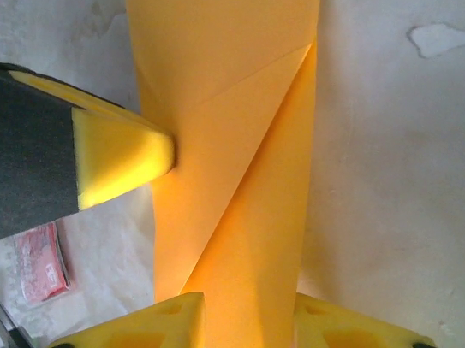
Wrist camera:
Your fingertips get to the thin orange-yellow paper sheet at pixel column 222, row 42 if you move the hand 0.7 centimetres to the left, 6.6 centimetres up and 5.5 centimetres forward.
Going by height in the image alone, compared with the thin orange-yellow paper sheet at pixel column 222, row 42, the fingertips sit lower.
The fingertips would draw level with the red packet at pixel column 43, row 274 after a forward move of 15.0 centimetres.
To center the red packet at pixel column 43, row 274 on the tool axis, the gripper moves 16.7 centimetres to the left and 11.9 centimetres down.
